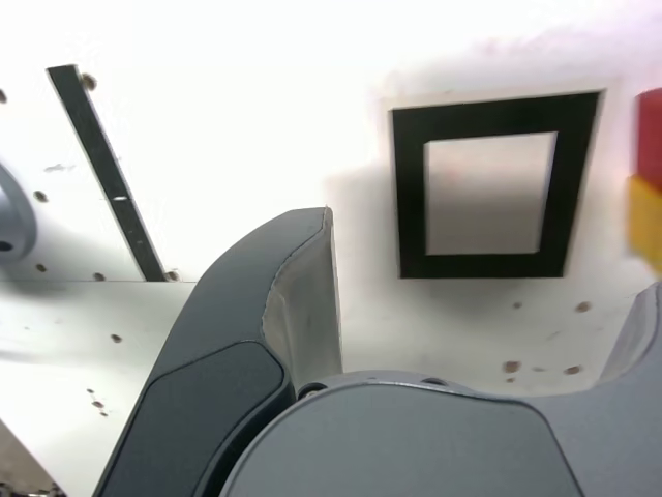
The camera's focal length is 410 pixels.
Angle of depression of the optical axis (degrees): 56
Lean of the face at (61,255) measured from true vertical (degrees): 90
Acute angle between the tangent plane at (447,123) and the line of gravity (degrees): 90
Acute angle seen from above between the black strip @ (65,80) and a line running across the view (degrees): 81
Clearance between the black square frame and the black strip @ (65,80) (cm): 17.1
